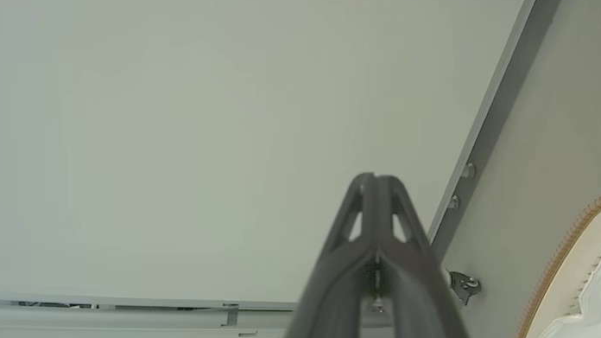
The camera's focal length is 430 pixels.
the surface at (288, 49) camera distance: 0.683 m
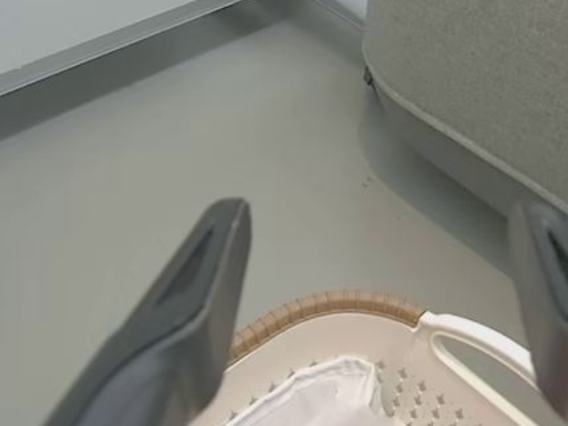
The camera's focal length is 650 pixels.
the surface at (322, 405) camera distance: 0.370 m
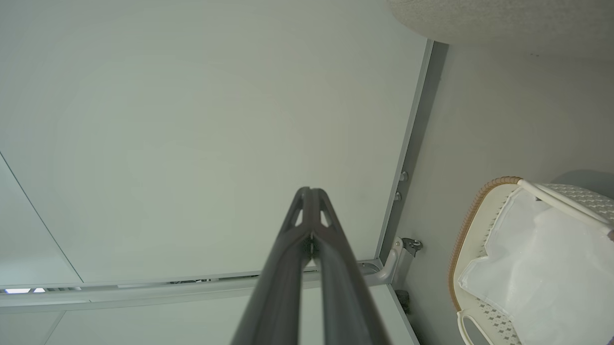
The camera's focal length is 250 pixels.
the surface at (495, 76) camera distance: 0.525 m
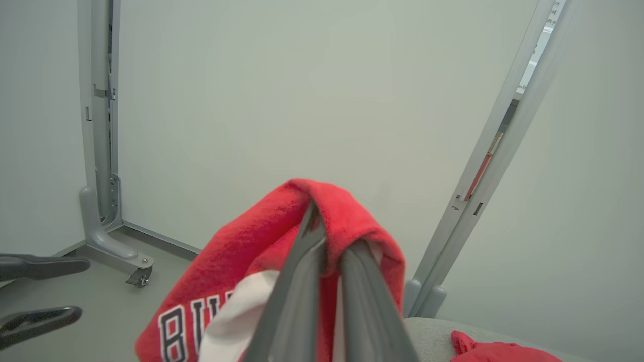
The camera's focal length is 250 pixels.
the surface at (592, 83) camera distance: 0.476 m
